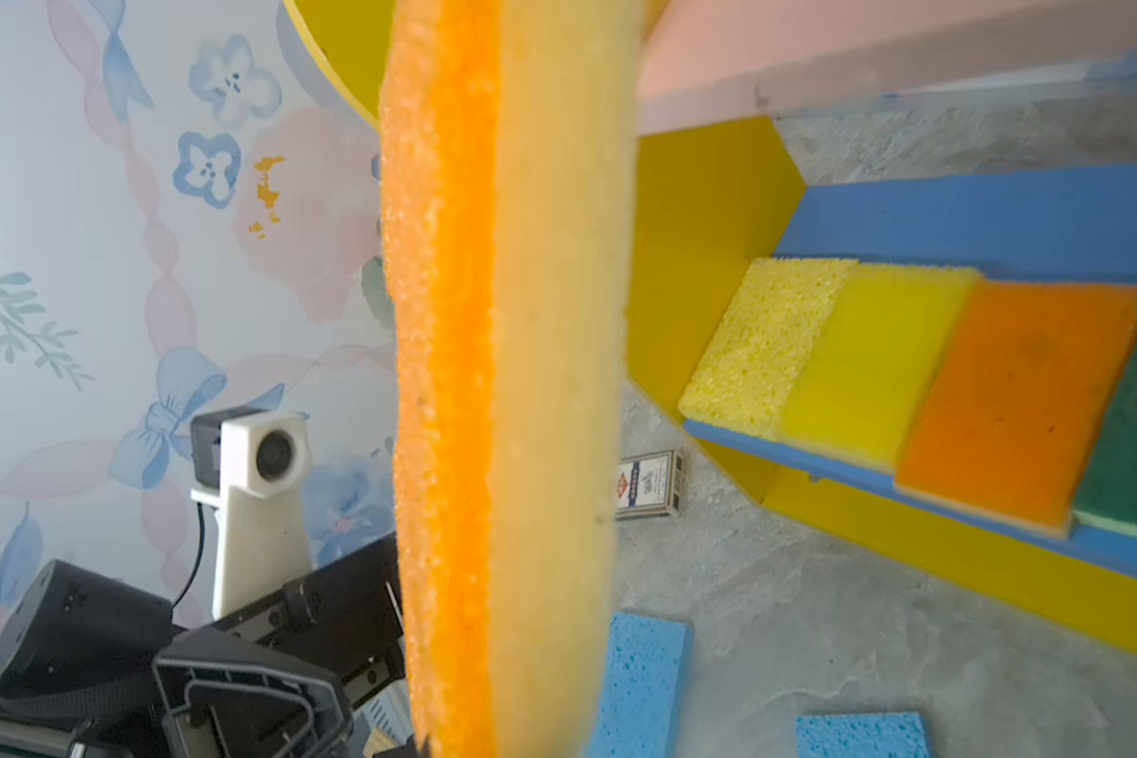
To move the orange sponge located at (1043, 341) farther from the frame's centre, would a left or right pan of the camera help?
left

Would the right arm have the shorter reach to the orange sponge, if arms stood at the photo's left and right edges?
yes

